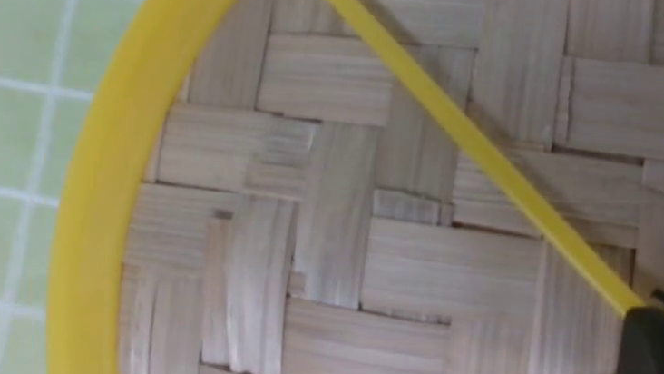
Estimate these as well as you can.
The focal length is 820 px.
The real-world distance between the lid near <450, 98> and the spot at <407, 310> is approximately 3.9cm.
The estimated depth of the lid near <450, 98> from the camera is 14.6cm.
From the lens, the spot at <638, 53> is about 14.0cm away.
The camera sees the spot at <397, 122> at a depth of 14.8cm.
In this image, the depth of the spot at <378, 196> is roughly 14.8cm.
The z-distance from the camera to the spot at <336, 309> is 14.9cm.
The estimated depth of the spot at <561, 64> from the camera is 14.3cm.
